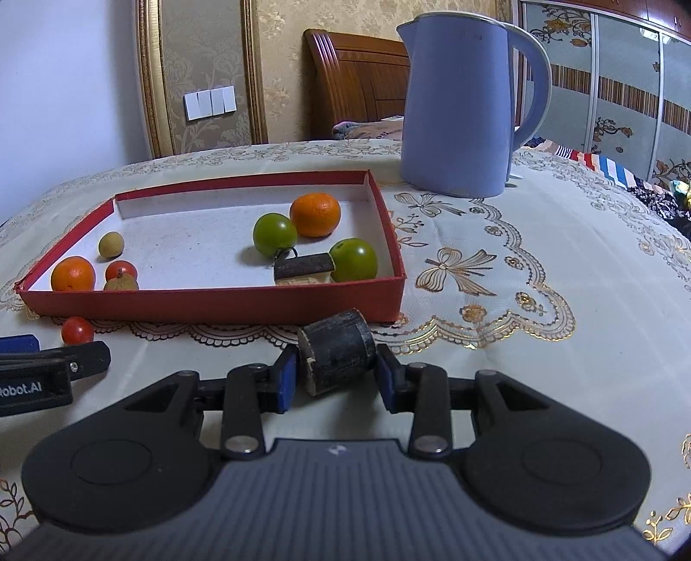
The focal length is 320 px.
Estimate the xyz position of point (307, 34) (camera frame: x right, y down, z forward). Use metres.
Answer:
(-0.114, -0.927, 0.996)

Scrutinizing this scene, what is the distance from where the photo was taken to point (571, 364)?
0.151 m

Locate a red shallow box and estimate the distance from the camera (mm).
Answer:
(216, 309), 180 mm

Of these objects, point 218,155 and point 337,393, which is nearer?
point 337,393

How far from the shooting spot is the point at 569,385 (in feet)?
0.457

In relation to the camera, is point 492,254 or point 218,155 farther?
point 218,155

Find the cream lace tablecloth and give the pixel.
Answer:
[540, 324]

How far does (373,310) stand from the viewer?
0.185 meters

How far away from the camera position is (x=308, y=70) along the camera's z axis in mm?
1099

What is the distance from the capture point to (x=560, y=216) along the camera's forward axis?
317 millimetres

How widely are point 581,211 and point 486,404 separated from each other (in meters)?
0.405

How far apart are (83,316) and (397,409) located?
9.25 inches

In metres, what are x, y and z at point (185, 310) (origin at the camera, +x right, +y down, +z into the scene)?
(-0.093, 0.023, 0.182)

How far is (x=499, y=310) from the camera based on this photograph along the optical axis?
19.4 cm

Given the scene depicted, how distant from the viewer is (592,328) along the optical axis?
0.172 m

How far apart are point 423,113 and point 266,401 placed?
0.367m

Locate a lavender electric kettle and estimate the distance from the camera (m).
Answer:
(458, 108), 0.317 m

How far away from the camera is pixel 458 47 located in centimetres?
27.9

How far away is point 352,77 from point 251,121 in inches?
18.32

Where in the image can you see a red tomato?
(77, 330)

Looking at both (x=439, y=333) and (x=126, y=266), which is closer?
(x=439, y=333)
